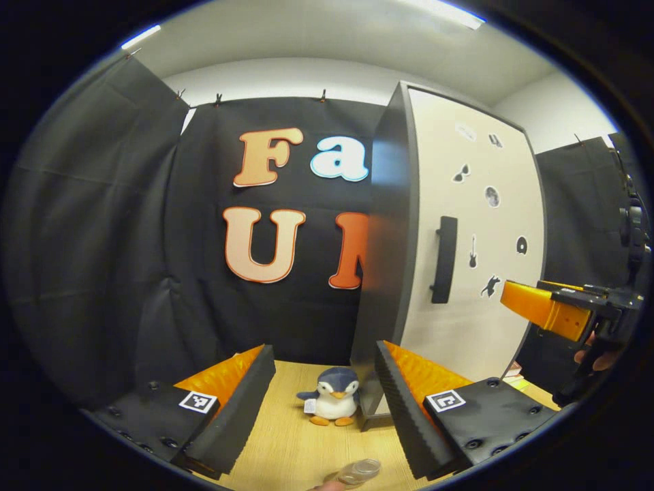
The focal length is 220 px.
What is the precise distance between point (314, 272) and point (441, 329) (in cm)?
54.9

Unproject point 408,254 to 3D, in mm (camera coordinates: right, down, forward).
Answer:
(130, 15, 329)

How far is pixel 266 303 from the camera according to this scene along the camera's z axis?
2.632ft

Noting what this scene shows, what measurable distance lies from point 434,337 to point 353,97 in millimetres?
1239

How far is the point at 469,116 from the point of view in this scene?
330 millimetres

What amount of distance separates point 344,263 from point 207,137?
915 millimetres

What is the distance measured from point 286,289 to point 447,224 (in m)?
0.66

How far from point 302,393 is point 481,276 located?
530 millimetres

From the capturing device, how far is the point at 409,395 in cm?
7.4

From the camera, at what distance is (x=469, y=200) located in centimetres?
32.4

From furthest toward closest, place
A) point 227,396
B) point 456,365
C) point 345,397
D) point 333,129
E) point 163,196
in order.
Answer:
1. point 333,129
2. point 163,196
3. point 345,397
4. point 456,365
5. point 227,396

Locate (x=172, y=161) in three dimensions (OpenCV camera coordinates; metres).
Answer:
(-0.699, -0.435, 0.736)

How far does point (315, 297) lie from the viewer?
809 millimetres

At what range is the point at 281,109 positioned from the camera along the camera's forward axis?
0.86 m

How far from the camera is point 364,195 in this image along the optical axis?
836 millimetres

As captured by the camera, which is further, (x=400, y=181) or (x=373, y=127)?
(x=373, y=127)

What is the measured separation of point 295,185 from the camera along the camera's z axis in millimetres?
830

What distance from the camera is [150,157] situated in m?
0.61

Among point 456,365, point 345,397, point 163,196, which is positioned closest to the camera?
point 456,365

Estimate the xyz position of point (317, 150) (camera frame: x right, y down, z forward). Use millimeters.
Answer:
(-40, -462, 853)

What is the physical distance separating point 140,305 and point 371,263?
33.79 inches

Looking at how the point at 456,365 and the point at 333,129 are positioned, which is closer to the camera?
the point at 456,365

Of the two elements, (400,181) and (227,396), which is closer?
(227,396)
